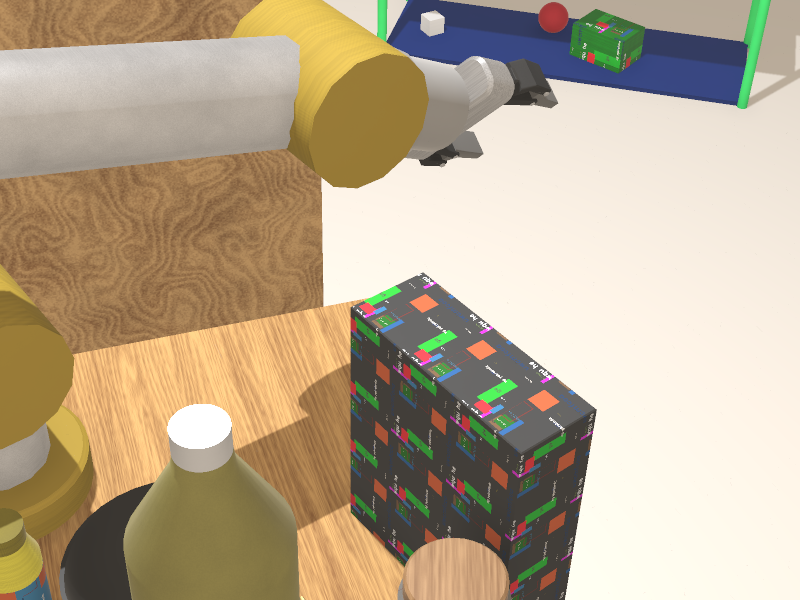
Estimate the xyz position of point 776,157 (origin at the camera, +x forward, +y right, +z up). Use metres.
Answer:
(2.580, 0.739, 0.280)

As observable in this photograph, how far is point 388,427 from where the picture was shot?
0.884 metres

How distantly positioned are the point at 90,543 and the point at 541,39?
2196 millimetres

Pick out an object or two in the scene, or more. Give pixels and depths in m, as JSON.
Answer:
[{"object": "box", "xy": [463, 437], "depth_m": 0.808}]

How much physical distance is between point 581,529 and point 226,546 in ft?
4.159

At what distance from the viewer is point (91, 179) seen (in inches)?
53.75

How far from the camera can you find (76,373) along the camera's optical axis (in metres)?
1.099

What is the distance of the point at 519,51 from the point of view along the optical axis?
2860 millimetres

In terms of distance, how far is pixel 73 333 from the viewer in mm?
1482

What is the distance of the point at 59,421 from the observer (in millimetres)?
1006

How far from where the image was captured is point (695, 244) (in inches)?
92.72

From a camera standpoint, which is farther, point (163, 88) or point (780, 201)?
point (780, 201)

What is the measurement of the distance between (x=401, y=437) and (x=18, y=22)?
2.029 feet

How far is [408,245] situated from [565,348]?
1.207 feet

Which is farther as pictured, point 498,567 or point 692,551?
point 692,551

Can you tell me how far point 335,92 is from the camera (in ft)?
2.861

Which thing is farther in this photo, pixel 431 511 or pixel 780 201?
pixel 780 201

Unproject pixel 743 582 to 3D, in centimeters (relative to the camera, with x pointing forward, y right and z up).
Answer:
(177.5, 46.4, -38.1)
